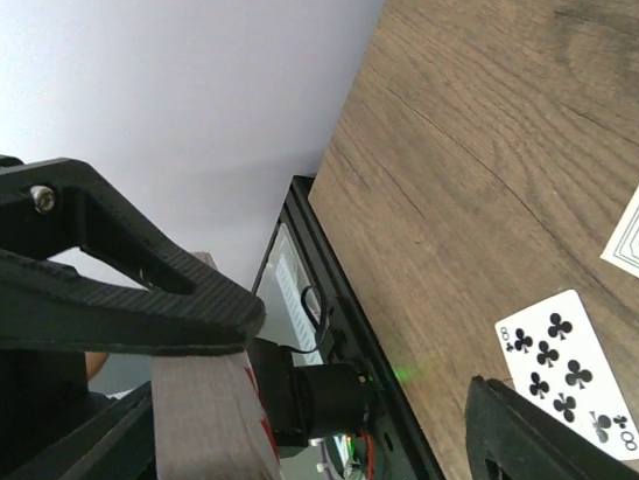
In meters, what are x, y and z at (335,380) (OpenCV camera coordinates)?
(0.013, 0.121, 0.392)

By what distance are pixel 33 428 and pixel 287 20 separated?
45.0 cm

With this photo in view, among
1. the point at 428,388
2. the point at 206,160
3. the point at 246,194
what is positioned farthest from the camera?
the point at 246,194

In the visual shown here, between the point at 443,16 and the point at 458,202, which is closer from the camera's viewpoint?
the point at 458,202

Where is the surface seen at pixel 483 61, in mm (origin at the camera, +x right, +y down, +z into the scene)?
(115, -125, 318)

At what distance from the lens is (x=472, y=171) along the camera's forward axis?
1.057ft

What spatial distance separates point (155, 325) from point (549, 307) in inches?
9.40

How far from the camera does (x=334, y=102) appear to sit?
0.560 meters

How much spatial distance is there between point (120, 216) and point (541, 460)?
10.5 cm

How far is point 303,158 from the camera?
0.603 meters

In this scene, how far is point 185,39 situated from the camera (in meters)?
0.460

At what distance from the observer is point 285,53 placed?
19.75 inches

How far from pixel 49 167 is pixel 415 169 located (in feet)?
1.001

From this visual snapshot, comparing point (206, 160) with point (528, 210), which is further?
point (206, 160)

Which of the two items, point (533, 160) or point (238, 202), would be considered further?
point (238, 202)

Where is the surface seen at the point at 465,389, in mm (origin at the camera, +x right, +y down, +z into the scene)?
(101, 103, 315)

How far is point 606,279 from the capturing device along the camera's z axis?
23.4 cm

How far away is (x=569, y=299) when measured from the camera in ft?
0.819

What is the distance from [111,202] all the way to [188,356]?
54 mm

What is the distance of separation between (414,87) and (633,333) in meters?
0.254

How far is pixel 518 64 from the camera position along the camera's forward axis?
0.291 m

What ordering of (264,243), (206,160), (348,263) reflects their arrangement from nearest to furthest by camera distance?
(348,263) < (206,160) < (264,243)

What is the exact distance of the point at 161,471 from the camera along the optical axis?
0.065 m
